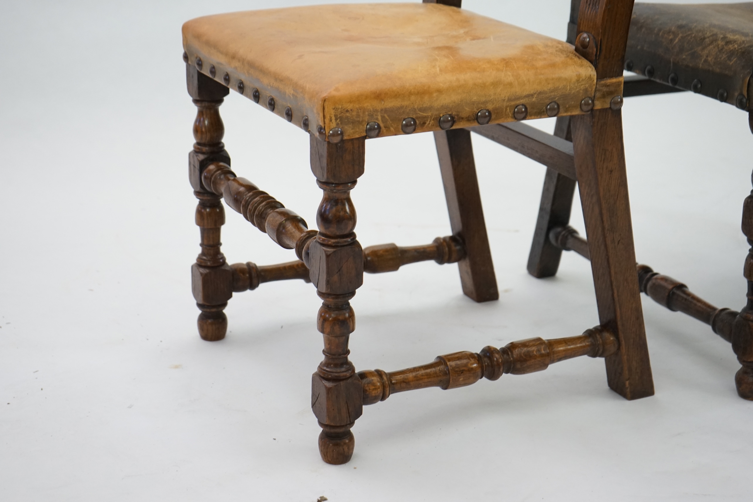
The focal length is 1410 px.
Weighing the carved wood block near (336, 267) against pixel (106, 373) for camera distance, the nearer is the carved wood block near (336, 267).
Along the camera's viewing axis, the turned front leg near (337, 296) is 5.4 ft out.
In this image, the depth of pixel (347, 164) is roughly 5.2 ft.
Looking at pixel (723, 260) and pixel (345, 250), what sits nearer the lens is pixel (345, 250).
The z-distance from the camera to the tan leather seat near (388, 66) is 5.3 ft.
